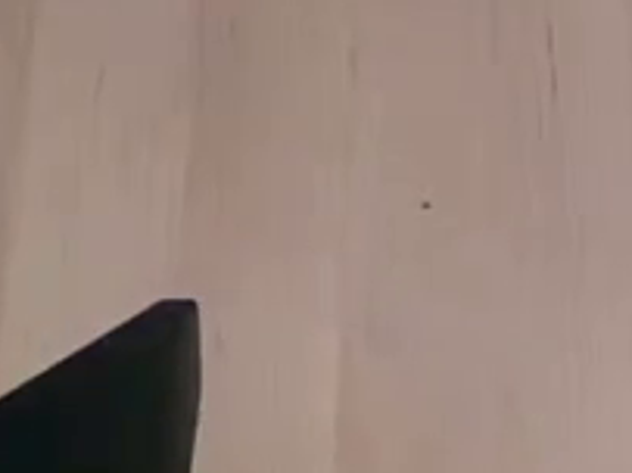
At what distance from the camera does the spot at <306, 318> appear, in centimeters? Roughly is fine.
29 centimeters
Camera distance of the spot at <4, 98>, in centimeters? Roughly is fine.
30 centimeters
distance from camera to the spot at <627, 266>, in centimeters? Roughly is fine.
31 centimeters
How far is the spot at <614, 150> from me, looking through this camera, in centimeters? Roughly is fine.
32 centimeters
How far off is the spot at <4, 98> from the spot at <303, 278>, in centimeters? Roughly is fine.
10 centimeters
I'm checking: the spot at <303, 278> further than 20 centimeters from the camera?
yes
